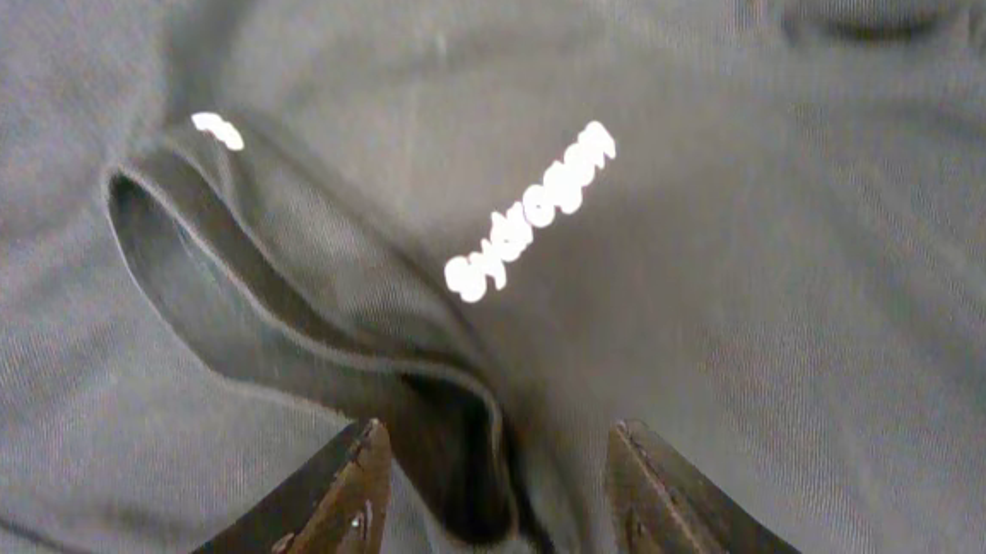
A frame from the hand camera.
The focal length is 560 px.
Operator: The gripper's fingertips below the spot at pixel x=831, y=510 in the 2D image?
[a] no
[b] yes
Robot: [a] no
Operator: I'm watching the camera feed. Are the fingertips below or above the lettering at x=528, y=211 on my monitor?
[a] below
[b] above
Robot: [a] below
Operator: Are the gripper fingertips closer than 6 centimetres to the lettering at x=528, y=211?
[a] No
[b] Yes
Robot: [a] No
